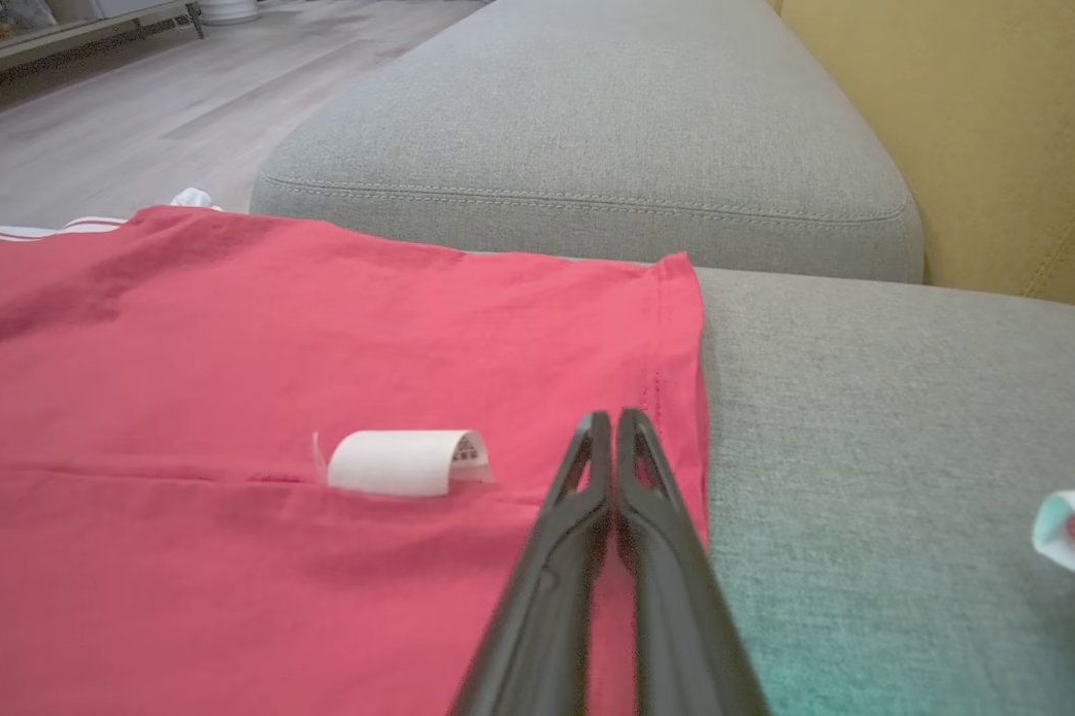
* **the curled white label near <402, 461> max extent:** 35 millimetres
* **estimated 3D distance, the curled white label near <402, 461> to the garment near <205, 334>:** 106 millimetres
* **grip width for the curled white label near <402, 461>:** 14 millimetres
